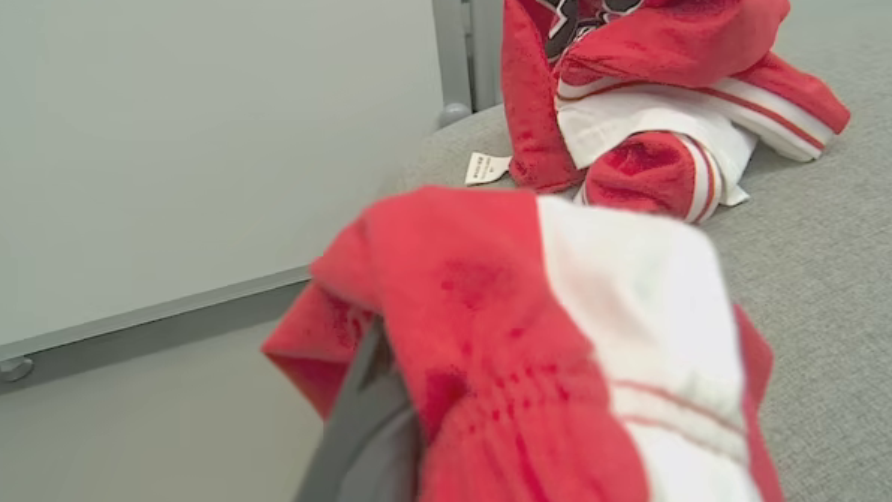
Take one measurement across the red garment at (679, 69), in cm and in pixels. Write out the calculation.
Real size ≈ 14.6 cm
Edge pixels: (501, 80), (788, 63)
Apparent size = √((788 - 501)² + (80 - 63)²) = 288 px
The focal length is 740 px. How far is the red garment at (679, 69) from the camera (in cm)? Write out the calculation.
Distance = focal length × real size / apparent size = 740 × 14.6 / 288 = 37.5 cm
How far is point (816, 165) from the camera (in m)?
0.380
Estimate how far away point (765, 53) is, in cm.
34.9
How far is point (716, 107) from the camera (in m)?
0.359
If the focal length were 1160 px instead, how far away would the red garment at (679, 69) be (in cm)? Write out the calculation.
Distance = focal length × real size / apparent size = 1160 × 14.6 / 288 = 58.8 cm
